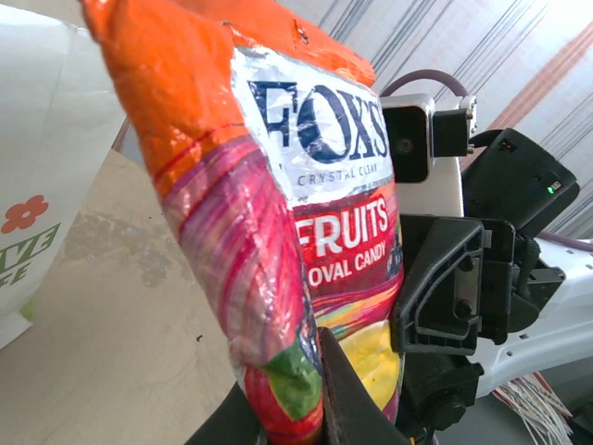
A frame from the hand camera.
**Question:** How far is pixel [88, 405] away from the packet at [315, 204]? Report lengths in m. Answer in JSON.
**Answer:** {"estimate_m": 0.294}

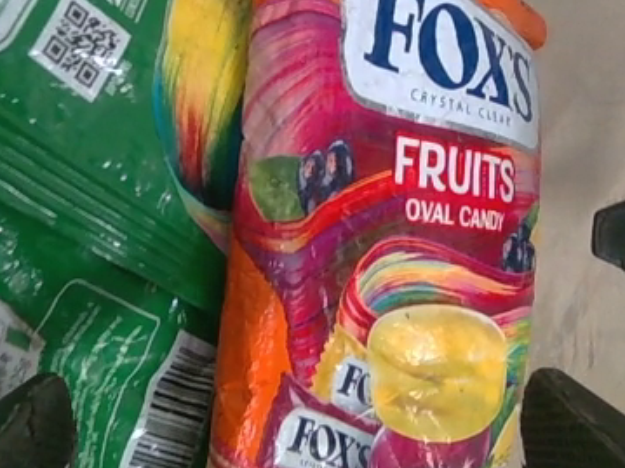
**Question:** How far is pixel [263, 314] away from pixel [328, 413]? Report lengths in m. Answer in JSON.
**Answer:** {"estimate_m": 0.029}

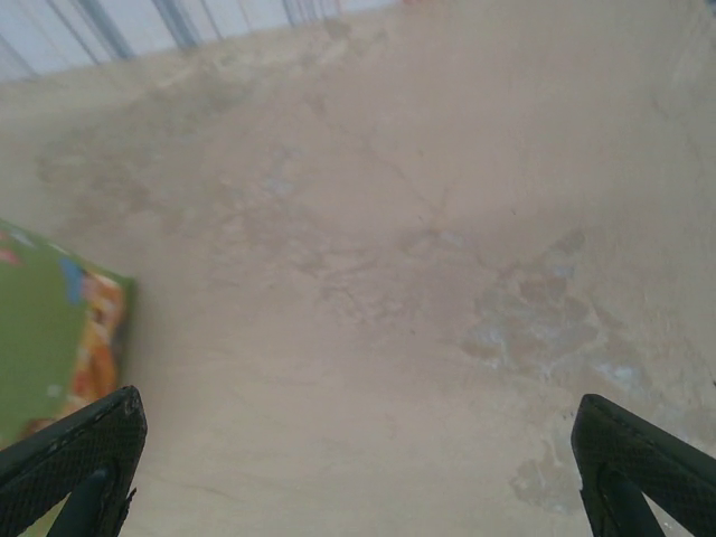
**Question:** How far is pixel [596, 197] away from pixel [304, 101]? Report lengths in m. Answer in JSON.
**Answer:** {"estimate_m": 0.270}

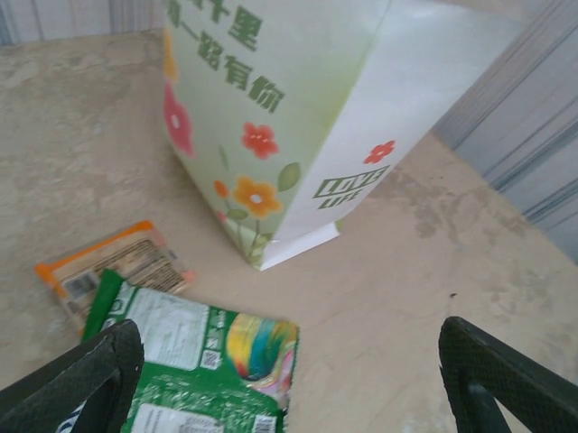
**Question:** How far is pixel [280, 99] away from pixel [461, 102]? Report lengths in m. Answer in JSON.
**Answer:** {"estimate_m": 0.530}

